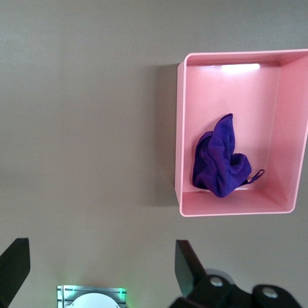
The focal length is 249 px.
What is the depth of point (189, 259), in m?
0.123
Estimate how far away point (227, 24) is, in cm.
50.4
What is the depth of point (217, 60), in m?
0.489
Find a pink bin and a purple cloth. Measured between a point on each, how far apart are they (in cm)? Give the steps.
Pink bin: pixel (293, 128), depth ~ 49.7 cm
Purple cloth: pixel (219, 161), depth ~ 51.0 cm
Difference in the image plane ~ 15.9 cm
Depth difference = 51.0 - 49.7 = 1.3 cm
Distance = sqrt(difference in the image plane**2 + depth difference**2) = sqrt(15.9**2 + 1.3**2) = 16.0 cm
